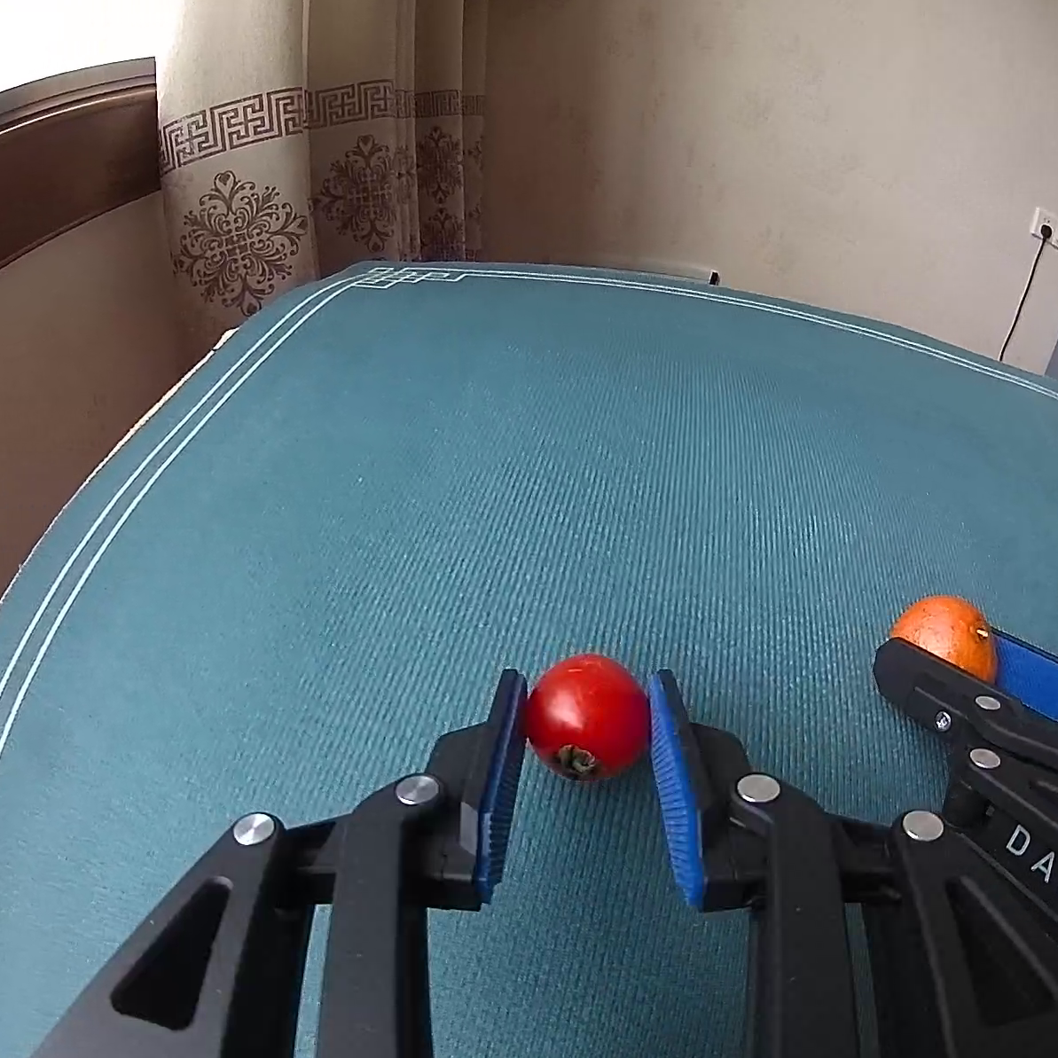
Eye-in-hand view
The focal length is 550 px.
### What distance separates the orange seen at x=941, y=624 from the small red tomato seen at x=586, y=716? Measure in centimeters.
About 11.1 cm, straight-line.

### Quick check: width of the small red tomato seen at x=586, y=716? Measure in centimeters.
Just about 2.8 cm.

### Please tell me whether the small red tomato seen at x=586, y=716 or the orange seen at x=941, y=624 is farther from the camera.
The orange is farther.

